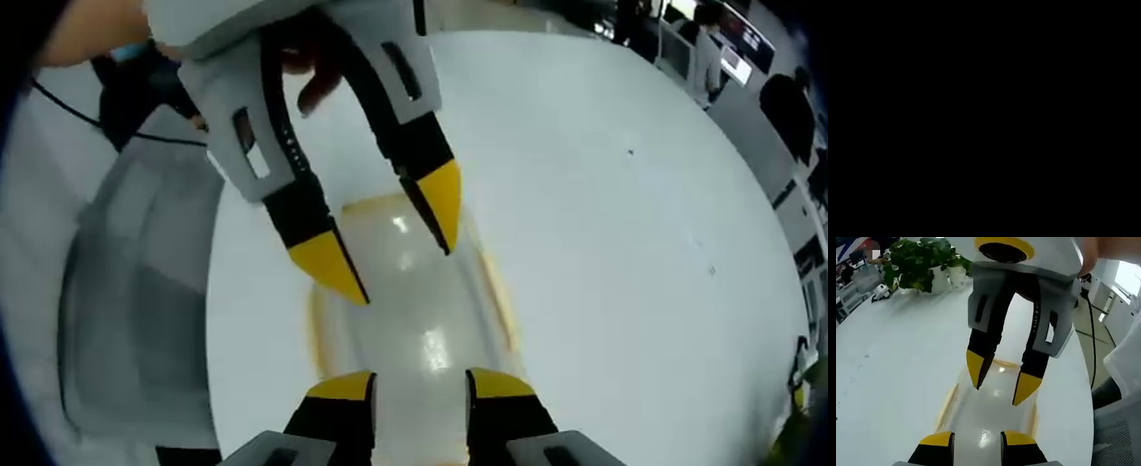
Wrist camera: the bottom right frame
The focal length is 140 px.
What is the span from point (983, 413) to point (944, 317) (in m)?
0.301

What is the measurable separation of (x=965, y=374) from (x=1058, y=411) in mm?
195

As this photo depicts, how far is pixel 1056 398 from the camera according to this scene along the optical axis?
0.760 ft

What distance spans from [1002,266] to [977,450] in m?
0.231

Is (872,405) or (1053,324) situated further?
(872,405)

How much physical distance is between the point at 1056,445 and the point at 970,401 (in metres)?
0.174

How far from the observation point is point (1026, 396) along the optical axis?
0.125m

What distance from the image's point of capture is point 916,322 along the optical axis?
385mm

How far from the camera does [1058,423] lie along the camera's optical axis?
0.651ft

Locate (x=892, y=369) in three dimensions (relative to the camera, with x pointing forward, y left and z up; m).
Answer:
(0.265, 0.224, -0.037)

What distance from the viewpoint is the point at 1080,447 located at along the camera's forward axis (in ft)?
0.532

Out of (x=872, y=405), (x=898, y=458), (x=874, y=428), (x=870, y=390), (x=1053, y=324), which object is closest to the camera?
(x=1053, y=324)

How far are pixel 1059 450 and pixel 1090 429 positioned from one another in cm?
8.6

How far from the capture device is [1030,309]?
43.8cm

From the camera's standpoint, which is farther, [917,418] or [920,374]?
[920,374]

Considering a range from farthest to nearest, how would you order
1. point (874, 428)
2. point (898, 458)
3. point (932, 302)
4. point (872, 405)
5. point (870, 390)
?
1. point (932, 302)
2. point (870, 390)
3. point (872, 405)
4. point (874, 428)
5. point (898, 458)

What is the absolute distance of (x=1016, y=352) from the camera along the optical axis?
1.001 ft

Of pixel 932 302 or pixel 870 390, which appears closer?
pixel 870 390

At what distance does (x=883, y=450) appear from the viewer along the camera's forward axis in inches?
5.71

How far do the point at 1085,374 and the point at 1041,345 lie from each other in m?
0.261

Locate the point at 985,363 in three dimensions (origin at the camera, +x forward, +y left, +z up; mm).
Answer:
(139, 3, -12)

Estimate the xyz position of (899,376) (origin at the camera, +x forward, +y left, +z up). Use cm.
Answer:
(25.4, 19.4, -5.0)

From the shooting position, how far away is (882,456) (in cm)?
13.5
